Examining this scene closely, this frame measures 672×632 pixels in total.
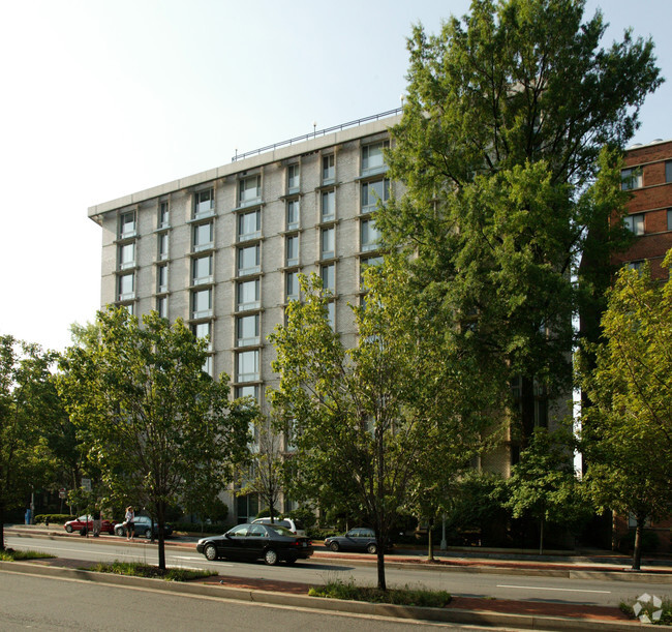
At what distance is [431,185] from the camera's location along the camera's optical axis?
27594 millimetres

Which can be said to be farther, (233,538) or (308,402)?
(233,538)

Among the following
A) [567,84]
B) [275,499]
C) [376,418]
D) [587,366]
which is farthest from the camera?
[275,499]

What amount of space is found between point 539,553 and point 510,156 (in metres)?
16.3

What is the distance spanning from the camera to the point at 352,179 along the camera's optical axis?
4134 cm

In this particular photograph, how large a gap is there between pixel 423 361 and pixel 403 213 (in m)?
13.3

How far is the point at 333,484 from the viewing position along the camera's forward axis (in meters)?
13.8

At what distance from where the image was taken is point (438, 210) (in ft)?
95.5

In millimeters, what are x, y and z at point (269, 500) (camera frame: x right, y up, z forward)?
(-3309, -9131, 33156)

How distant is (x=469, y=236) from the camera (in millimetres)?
24844

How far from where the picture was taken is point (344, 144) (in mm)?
42031

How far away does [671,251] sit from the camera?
14.3 m

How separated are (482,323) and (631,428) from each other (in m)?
10.8

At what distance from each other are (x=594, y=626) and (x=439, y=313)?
1115cm

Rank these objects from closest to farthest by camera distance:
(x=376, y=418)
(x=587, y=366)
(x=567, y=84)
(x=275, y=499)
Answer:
(x=376, y=418)
(x=587, y=366)
(x=567, y=84)
(x=275, y=499)

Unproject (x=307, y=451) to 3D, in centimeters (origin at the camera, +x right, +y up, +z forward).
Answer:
(-64, -303, 1495)

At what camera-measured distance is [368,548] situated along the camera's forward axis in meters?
28.5

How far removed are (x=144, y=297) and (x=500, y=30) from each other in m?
31.7

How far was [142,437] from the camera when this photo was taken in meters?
17.7

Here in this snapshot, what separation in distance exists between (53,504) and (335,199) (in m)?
35.2

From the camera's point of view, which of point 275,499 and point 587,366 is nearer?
point 587,366

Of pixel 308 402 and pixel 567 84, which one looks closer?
pixel 308 402

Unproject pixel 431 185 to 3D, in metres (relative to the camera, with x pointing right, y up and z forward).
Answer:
(3.95, 5.38, 27.59)
